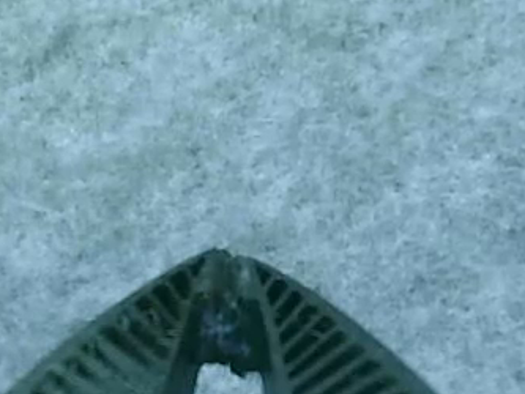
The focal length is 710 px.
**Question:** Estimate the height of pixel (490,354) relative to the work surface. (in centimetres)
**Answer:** Roughly 0.0cm

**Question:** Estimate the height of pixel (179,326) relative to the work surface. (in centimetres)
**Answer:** Roughly 4.4cm

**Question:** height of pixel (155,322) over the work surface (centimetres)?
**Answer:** Roughly 4.3cm

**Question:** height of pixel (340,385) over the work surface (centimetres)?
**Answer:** Roughly 4.9cm

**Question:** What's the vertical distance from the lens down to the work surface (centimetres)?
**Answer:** Roughly 14.7cm

